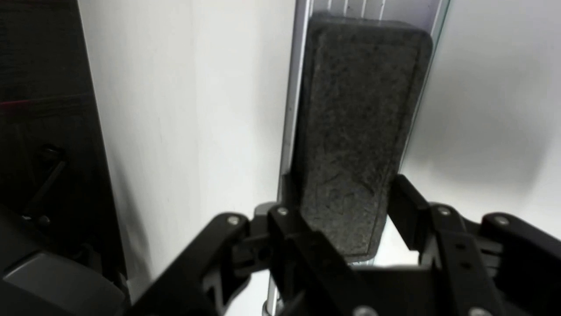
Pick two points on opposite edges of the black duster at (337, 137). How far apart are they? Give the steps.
Physical size ≈ 5.0 cm
Edges: (298, 133), (403, 146)
Apparent size = √((403 - 298)² + (146 - 133)²) = 106 px
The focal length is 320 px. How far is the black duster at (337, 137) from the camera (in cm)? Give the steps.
Distance from the camera = focal length · physical size / apparent size = 320 · 5.0 / 106 = 15.1 cm
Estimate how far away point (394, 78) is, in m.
0.136
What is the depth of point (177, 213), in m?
0.590
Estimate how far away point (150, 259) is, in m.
0.882
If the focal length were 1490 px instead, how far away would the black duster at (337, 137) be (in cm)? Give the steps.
Distance from the camera = focal length · physical size / apparent size = 1490 · 5.0 / 106 = 70.3 cm
